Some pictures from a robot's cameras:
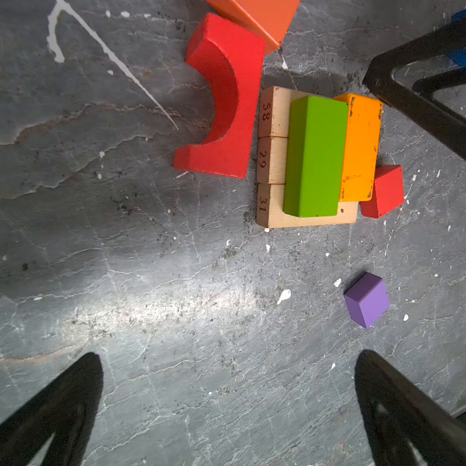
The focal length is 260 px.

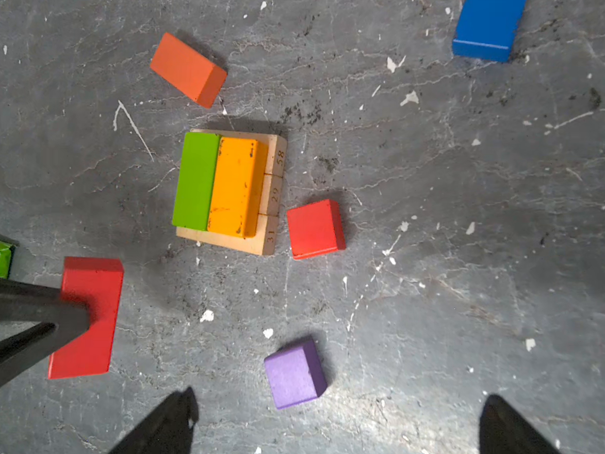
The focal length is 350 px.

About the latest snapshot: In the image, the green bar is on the left.
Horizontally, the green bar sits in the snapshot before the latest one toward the right.
